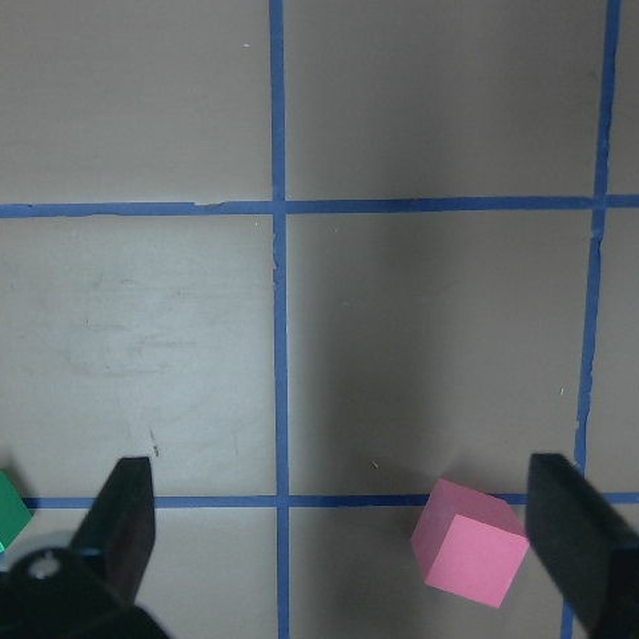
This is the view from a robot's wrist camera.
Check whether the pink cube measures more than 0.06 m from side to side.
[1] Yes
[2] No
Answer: 1
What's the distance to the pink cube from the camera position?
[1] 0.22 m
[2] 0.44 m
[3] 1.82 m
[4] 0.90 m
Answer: 2
